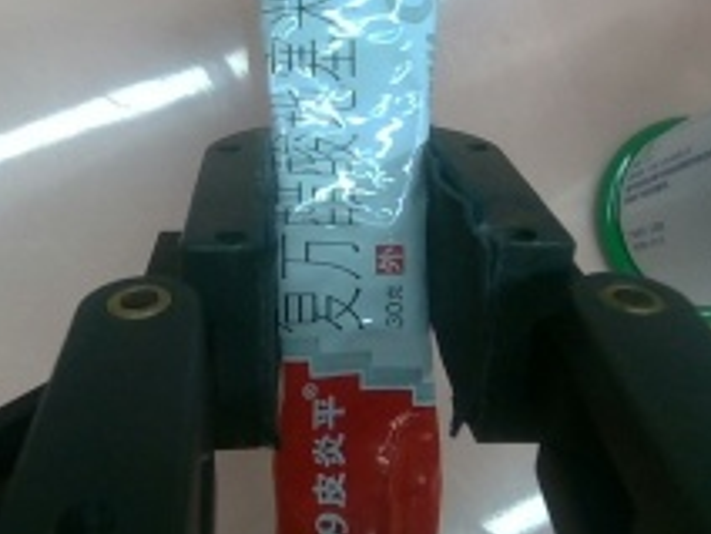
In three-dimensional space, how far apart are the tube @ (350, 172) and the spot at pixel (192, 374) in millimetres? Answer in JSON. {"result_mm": 37}
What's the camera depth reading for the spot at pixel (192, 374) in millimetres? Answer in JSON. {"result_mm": 68}
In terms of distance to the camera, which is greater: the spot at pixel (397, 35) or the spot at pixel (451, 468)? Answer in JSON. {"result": "spot at pixel (451, 468)"}
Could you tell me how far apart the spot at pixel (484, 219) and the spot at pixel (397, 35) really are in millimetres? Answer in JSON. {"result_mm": 27}
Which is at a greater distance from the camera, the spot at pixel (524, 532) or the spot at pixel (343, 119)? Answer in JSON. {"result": "spot at pixel (524, 532)"}
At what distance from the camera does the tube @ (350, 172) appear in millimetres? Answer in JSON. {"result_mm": 93}
